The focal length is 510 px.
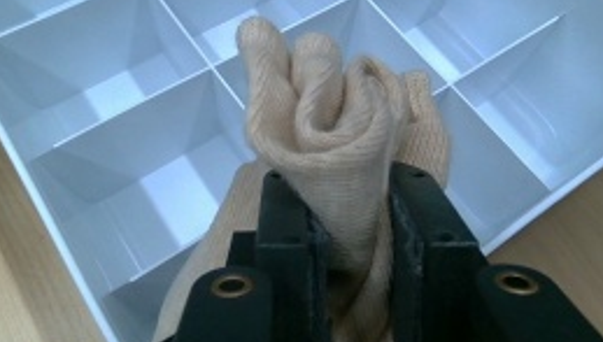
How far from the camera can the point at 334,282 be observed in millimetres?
92

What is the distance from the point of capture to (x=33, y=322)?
0.717 ft

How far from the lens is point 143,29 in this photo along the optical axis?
25.2 cm

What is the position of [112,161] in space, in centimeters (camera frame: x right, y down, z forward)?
(-8.2, -0.4, 22.0)

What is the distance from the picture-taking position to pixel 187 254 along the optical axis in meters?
0.18

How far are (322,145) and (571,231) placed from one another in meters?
0.21

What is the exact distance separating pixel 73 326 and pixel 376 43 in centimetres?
18.8

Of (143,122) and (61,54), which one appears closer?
(143,122)

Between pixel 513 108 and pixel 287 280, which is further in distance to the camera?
pixel 513 108

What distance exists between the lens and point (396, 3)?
262 millimetres

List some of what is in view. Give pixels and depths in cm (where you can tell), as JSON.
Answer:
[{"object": "tray", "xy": [555, 138], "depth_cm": 26.7}, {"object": "sock", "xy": [336, 126]}]

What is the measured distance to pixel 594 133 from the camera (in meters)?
0.24

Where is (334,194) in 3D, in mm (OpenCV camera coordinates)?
(5, 4, 81)

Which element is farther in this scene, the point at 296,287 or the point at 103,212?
the point at 103,212

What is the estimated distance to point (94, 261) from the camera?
0.18 metres

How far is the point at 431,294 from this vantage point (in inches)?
2.86

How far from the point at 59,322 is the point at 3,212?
6.1cm

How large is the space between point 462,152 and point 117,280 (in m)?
0.16
